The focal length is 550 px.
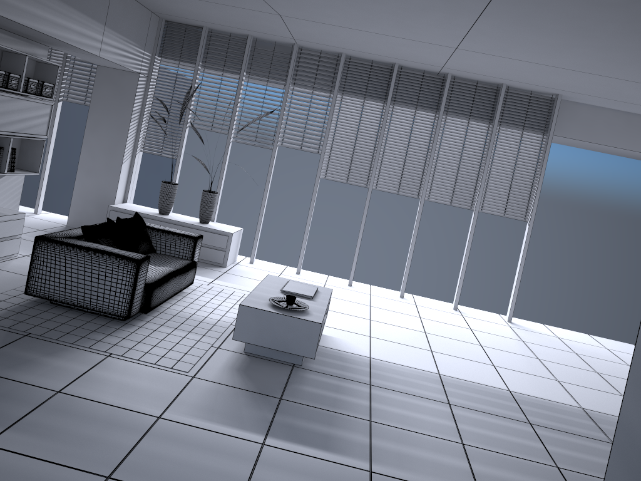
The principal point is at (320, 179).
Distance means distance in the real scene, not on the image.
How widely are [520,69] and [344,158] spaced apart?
2521 millimetres

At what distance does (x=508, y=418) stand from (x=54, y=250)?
3.70 m

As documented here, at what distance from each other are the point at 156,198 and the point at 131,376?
53.7ft

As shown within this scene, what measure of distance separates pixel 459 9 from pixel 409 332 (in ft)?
10.8

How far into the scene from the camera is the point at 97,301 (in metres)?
4.31

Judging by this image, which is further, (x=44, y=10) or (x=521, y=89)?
(x=521, y=89)

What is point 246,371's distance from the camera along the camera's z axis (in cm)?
397

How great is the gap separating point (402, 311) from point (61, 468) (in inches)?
185

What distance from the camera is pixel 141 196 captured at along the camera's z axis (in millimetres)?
18328

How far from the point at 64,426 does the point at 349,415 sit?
1719 millimetres

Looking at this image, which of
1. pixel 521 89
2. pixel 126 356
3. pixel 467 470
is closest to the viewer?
pixel 467 470

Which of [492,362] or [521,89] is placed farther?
[521,89]

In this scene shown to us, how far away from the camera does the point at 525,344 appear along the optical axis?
20.8 feet

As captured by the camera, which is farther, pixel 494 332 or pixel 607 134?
pixel 607 134

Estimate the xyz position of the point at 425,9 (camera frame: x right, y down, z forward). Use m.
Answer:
(0.91, -1.47, 4.80)

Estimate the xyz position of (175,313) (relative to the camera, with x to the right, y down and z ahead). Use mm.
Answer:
(-1281, 1187, 4877)

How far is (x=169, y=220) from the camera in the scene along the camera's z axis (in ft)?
23.2

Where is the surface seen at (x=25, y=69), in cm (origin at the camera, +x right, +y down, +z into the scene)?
(-297, -110, 556)

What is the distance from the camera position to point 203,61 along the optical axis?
25.4 feet

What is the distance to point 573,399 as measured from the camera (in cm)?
480

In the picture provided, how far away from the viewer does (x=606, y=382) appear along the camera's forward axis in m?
5.51

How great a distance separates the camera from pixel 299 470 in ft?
9.40

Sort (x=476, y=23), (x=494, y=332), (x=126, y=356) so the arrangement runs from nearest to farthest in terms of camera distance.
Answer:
(x=126, y=356)
(x=476, y=23)
(x=494, y=332)
